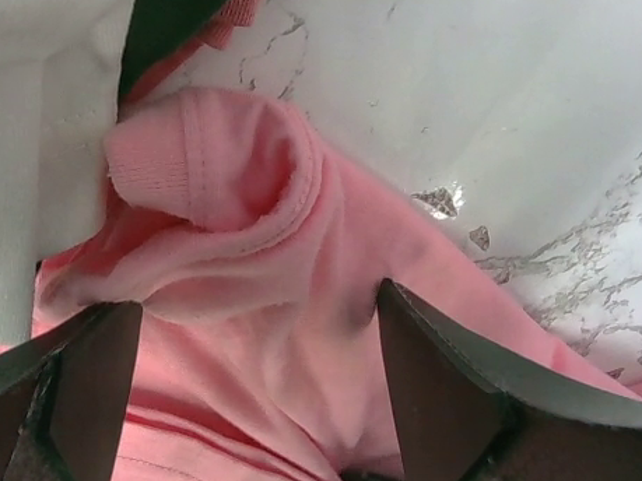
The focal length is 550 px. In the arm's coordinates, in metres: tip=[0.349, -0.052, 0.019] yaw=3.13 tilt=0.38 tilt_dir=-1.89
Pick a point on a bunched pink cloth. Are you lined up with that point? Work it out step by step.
Bunched pink cloth: at (269, 257)
Where the gripper would land: (256, 298)
Gap right in the image ≈ 0.003 m
Gap up in the image ≈ 0.019 m
Image right, in the arm's axes = (cos(yaw), sin(yaw)) = (cos(3.13), sin(3.13)) = (-1.000, 0.012)
Image up, in the arm's axes = (-sin(yaw), cos(yaw)) = (-0.012, -1.000)
Move = gap right × image right + gap up × image up = 0.003 × (-1.000, 0.012) + 0.019 × (-0.012, -1.000) = (-0.003, -0.019) m
Target = tip + move = (0.349, -0.052) + (-0.003, -0.019) = (0.346, -0.071) m
Distance to move = √((-0.003)² + (-0.019)²) = 0.019 m
Lined up (within 0.02 m)? 0.019 < 0.02, so yes
